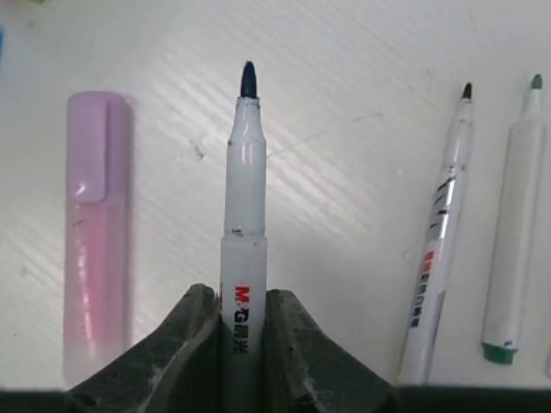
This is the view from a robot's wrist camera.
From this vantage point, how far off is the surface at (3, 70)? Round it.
23 centimeters.

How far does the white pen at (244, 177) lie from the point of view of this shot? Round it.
13 centimeters.

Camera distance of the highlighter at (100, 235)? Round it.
21 centimeters.

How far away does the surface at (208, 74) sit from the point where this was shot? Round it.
23 centimeters.

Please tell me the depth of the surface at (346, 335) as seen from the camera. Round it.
22 centimeters.

